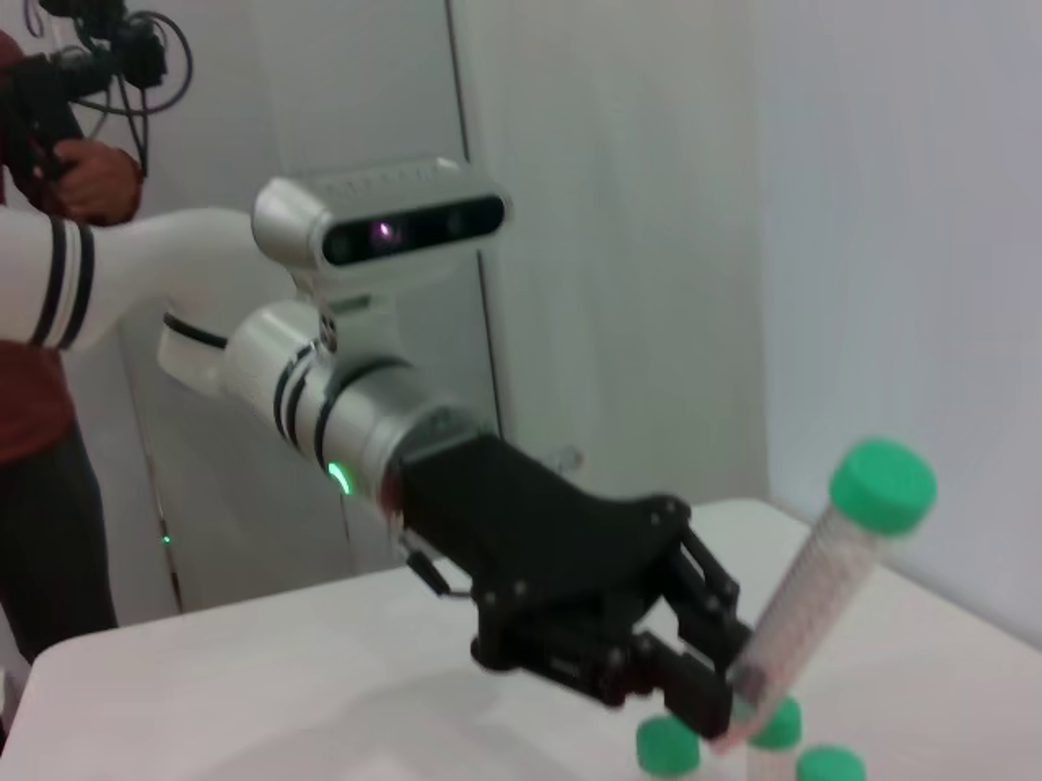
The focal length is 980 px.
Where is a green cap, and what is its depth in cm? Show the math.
Pixel: (668, 747)
Endpoints: (637, 746), (699, 746)
Apparent span = 699 - 637 = 62 px
True span: about 2.1 cm
Depth = focal length * true span / apparent span = 980 * 2.1 / 62 = 33.2 cm
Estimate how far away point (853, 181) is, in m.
0.725
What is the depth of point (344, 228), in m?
0.338
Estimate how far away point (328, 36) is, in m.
2.199
